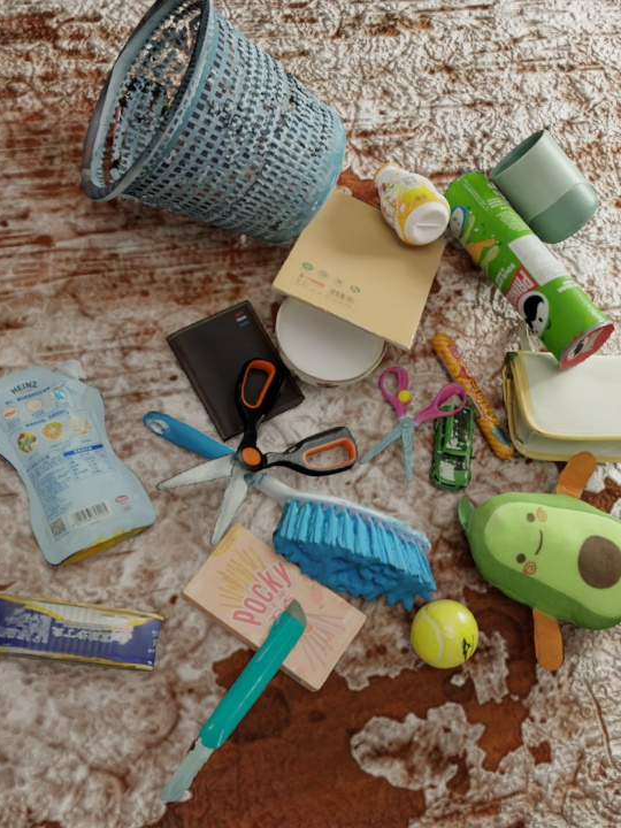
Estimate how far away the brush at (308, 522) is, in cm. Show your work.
Opposite edges: (144, 423), (429, 552)
True size parallel to the image plane ≈ 30.1 cm
Size in pixels = √((429 - 144)² + (552 - 423)²) = 313 px
Focal length ≈ 1060 px
Depth = focal length × true size / size in pixels = 1060 × 30.1 / 313 = 101.9 cm
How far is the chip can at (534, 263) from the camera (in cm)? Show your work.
Opposite edges: (454, 181), (592, 354)
True size parallel to the image plane ≈ 23.8 cm
Size in pixels = √((592 - 454)² + (354 - 181)²) = 221 px
Depth = focal length × true size / size in pixels = 1060 × 23.8 / 221 = 114.2 cm
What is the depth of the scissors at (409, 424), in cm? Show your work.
Opposite edges: (393, 366), (366, 463)
True size parallel to the image plane ≈ 10.3 cm
Size in pixels = √((393 - 366)² + (463 - 366)²) = 101 px
Depth = focal length × true size / size in pixels = 1060 × 10.3 / 101 = 108.1 cm
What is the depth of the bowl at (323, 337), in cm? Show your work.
Opposite edges: (276, 316), (379, 363)
True size parallel to the image plane ≈ 11.6 cm
Size in pixels = √((379 - 276)² + (363 - 316)²) = 113 px
Depth = focal length × true size / size in pixels = 1060 × 11.6 / 113 = 108.8 cm
